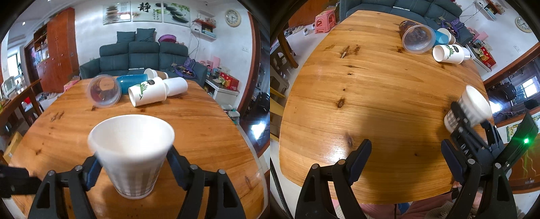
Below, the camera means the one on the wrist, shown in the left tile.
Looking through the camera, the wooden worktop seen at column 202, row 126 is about 0.21 metres away.
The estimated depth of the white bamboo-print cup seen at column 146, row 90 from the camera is 0.24 metres.
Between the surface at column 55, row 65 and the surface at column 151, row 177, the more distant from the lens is the surface at column 55, row 65.
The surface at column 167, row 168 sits 0.14 metres from the camera.
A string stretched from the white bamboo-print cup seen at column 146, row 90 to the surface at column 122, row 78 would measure 0.11 metres.
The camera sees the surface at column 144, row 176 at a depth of 0.08 metres.
